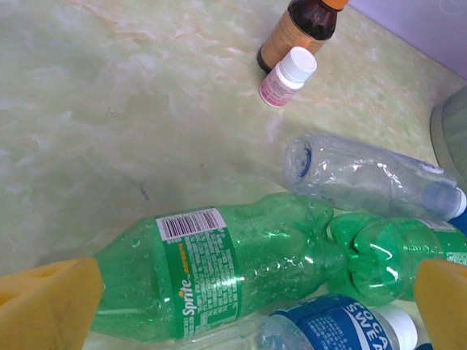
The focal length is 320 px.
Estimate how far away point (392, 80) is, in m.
0.406
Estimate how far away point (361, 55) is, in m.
0.395
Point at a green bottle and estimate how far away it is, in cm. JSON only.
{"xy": [187, 272], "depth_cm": 13.6}
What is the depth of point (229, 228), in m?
0.154
